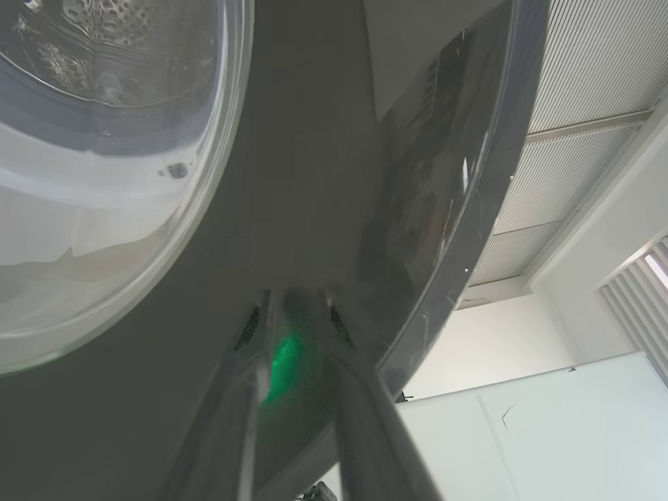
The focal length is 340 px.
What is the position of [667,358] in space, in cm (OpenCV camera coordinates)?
(205.2, 66.1, 215.8)

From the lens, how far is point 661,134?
1982mm

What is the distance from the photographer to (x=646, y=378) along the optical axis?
150.7cm

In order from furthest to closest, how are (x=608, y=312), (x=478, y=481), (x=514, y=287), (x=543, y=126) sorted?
1. (x=514, y=287)
2. (x=608, y=312)
3. (x=543, y=126)
4. (x=478, y=481)

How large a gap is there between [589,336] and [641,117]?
1.609 metres

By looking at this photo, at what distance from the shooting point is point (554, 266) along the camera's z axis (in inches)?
117.42

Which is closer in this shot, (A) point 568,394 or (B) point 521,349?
(A) point 568,394

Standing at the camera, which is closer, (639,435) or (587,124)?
(639,435)

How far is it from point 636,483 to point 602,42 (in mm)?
1842

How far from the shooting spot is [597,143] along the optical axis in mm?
2125

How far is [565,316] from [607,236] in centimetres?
83.0

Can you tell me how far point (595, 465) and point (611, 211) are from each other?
1.700 m

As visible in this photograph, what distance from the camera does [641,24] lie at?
60.66 inches

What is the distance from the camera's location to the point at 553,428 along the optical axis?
1430 mm

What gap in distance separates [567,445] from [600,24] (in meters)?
1.752

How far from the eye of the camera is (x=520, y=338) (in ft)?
9.920

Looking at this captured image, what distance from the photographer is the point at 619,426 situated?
4.666ft

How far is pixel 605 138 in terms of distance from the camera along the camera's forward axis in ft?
6.900

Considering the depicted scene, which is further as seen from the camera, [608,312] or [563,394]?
[608,312]

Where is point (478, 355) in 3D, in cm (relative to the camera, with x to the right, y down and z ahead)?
(123.4, 90.9, 296.9)

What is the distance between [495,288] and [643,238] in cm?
127.7

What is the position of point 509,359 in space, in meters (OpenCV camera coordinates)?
(1.467, 0.921, 2.926)

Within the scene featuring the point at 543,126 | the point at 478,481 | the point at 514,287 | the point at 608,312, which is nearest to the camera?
the point at 478,481
